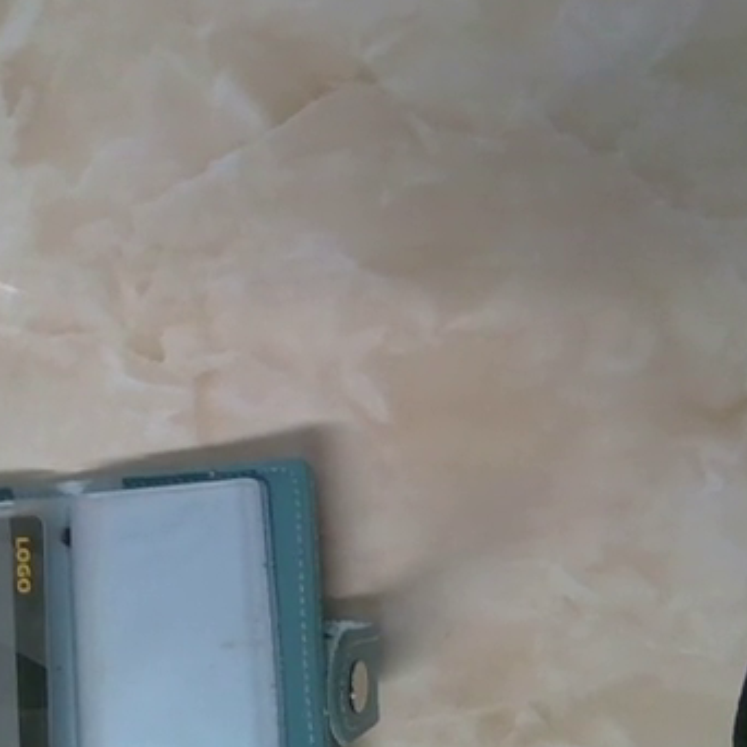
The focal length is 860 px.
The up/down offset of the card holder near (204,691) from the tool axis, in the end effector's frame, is 95 mm down.
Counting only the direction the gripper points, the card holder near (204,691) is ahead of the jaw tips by 95 mm.
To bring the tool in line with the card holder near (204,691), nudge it left.
